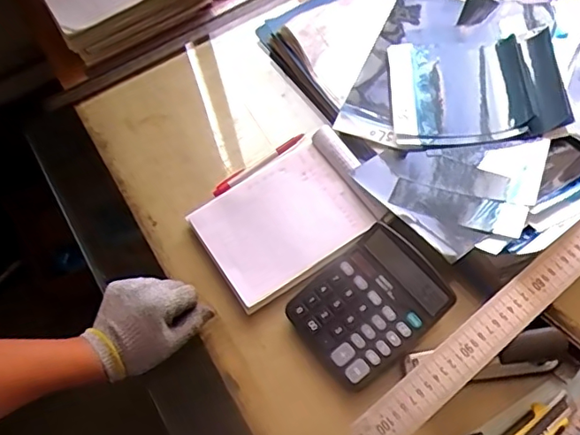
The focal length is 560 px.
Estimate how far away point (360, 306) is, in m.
0.56
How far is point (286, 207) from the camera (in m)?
0.63
